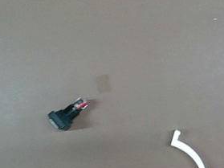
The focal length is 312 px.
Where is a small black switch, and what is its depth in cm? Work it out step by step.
Position in the image: (67, 116)
Endpoints: (52, 123), (85, 108)
Size in the image = sqrt((85 - 52)**2 + (123 - 108)**2) = 36 px
Physical size ~ 6.0 cm
Distance from the camera = focal length * physical size / size in the image = 312 * 6.0 / 36 = 52.0 cm
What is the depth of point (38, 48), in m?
0.536
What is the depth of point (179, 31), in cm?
52.0
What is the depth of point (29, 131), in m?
0.553
